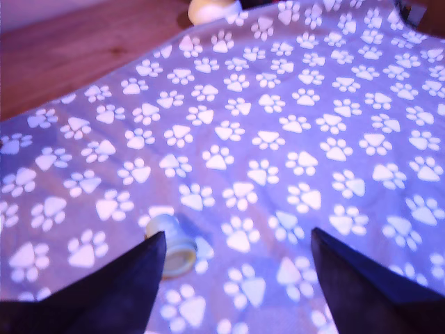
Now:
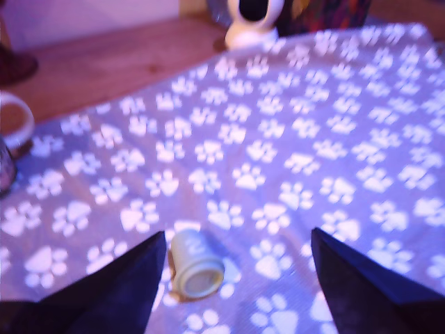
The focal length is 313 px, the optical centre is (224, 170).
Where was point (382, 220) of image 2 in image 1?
[344, 188]
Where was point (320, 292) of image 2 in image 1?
[285, 258]
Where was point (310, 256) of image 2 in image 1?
[276, 227]
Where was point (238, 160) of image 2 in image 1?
[208, 141]
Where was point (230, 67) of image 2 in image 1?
[195, 44]
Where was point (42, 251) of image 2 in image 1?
[24, 247]
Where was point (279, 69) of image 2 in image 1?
[245, 42]
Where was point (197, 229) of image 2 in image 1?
[171, 212]
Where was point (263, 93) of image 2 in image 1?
[230, 69]
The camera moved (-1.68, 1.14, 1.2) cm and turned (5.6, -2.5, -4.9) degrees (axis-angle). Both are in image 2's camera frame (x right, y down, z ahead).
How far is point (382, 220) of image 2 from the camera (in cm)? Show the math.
Same point in image 1: (344, 188)
Lens distortion: small
Without the rotation = (344, 188) rotated by (-5.6, 2.5, 4.9) degrees = (358, 231)
Parallax in x = 358 - 382 = -24 px
Pixels from centre = 358 - 224 = 134 px
Depth = (focal length * move right - pixels from centre * move ahead) / parallax = (313 * (-1.68) - 134 * 1.2) / (-24) = (-525.84 - 160.8) / (-24) = -686.64 / (-24) = 28.6 cm
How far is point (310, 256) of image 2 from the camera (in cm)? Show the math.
Same point in image 1: (276, 227)
Lens distortion: small
Without the rotation = (276, 227) rotated by (-5.6, 2.5, 4.9) degrees = (285, 265)
Parallax in x = 285 - 310 = -25 px
Pixels from centre = 285 - 224 = 61 px
Depth = (focal length * move right - pixels from centre * move ahead) / parallax = (313 * (-1.68) - 61 * 1.2) / (-25) = (-525.84 - 73.2) / (-25) = -599.04 / (-25) = 24.0 cm
